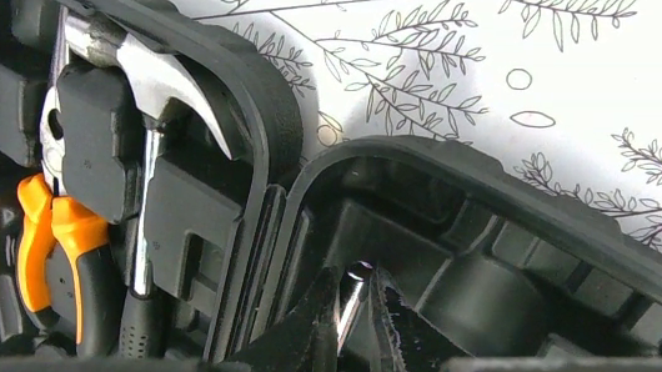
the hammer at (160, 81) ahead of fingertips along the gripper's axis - 0.04 meters
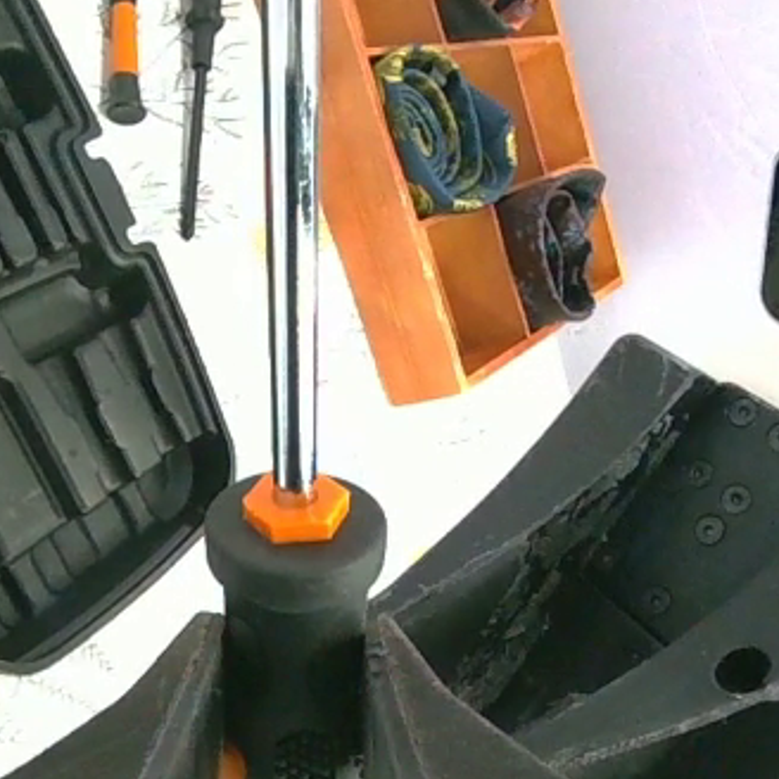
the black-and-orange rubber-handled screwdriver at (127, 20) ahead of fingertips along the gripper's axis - 0.32 meters
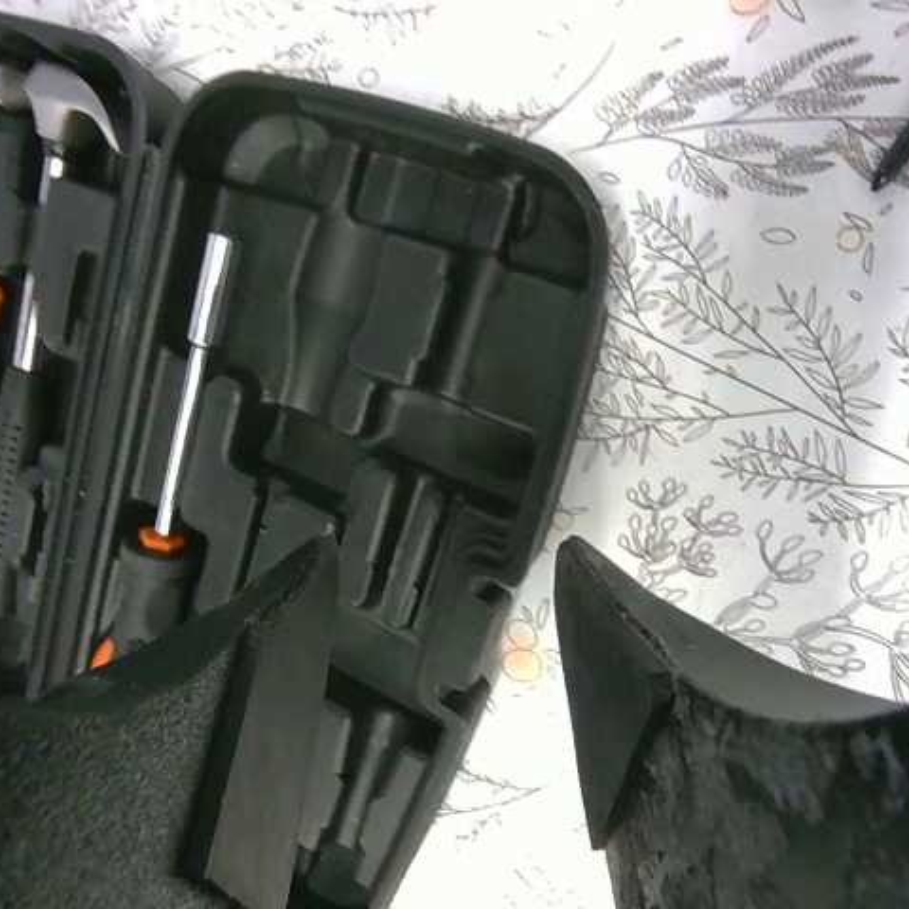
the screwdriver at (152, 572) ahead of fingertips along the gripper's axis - 0.04 meters
